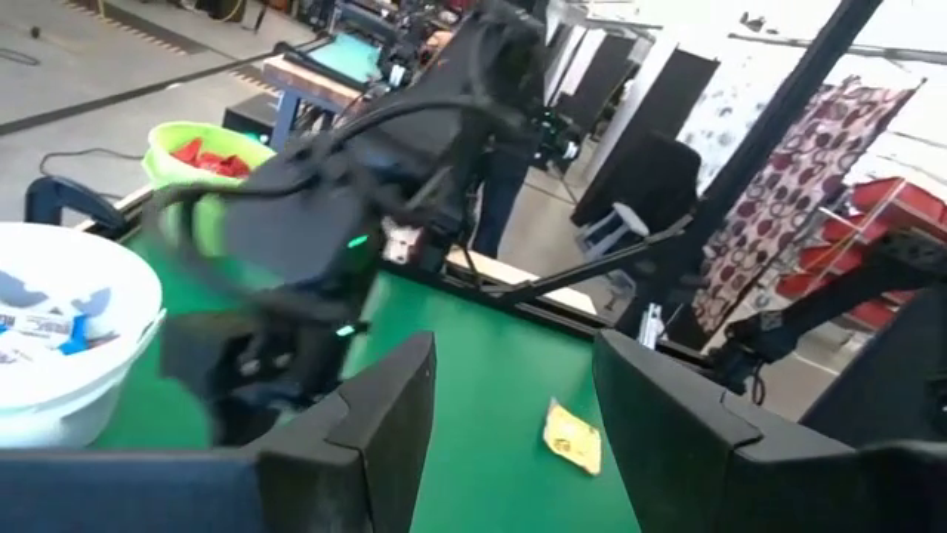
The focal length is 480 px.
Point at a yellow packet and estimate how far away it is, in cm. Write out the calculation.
Pixel: (573, 438)
Endpoints: (546, 420), (600, 458)
Size in the image = sqrt((600 - 546)^2 + (458 - 420)^2) = 66 px
True size: about 7.8 cm
Distance from the camera = focal length * true size / size in the image = 480 * 7.8 / 66 = 56.7 cm
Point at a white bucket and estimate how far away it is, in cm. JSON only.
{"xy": [70, 273], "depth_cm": 36.5}
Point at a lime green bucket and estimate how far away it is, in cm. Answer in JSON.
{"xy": [169, 141], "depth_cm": 56.4}
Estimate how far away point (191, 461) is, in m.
0.035
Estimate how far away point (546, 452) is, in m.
0.550
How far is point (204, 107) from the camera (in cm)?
312.1
